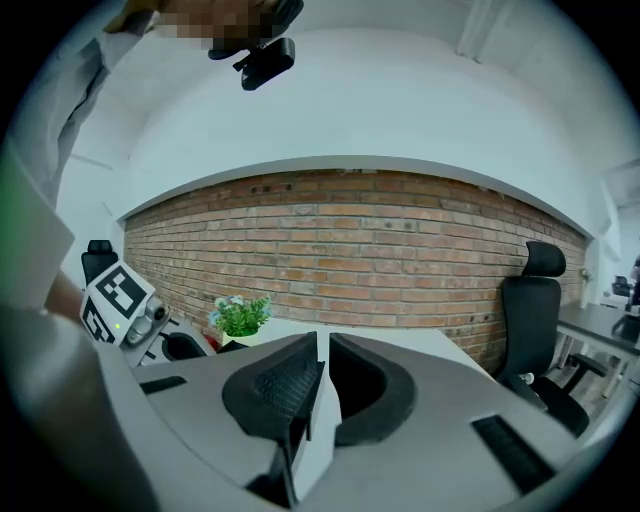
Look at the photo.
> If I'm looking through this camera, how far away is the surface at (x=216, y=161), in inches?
I'd estimate 24.5 in.
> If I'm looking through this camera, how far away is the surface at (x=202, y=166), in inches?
I'd estimate 25.3 in.
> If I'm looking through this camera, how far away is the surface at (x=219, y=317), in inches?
I'd estimate 15.0 in.
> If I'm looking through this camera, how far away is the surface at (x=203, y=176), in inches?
I'd estimate 25.3 in.
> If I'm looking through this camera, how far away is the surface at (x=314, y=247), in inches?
I'd estimate 26.3 in.
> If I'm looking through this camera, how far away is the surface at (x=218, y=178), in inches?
I'd estimate 27.0 in.
